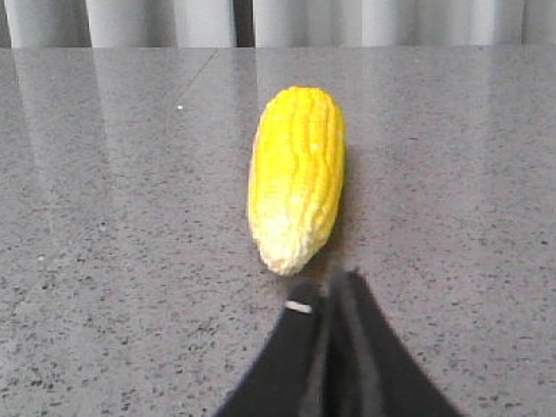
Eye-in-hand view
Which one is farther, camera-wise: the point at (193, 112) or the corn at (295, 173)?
the point at (193, 112)

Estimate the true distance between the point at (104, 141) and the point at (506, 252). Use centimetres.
28.9 centimetres

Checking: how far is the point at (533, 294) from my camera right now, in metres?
0.306 metres

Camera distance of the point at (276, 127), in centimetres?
37.9 centimetres

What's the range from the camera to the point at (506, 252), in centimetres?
33.7 centimetres

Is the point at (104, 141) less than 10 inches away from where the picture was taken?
nope

